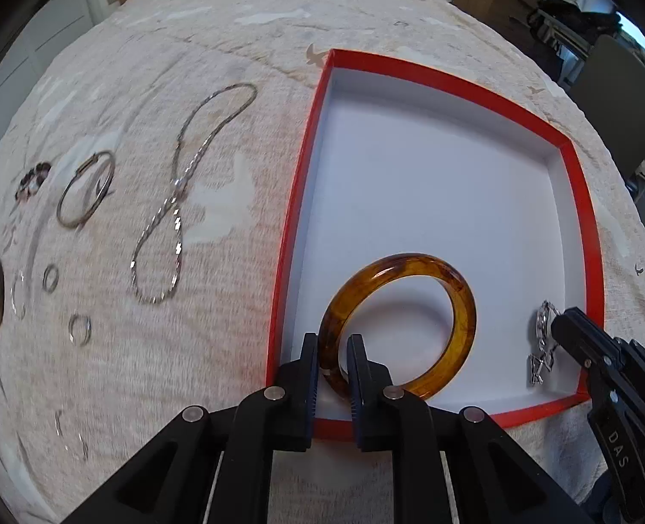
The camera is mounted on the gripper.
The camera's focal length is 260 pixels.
lens-to-spot at <519, 184> distance: 16 cm.
depth to the spot at <299, 243>: 13 cm.
measured depth of the spot at <335, 290>: 12 cm.
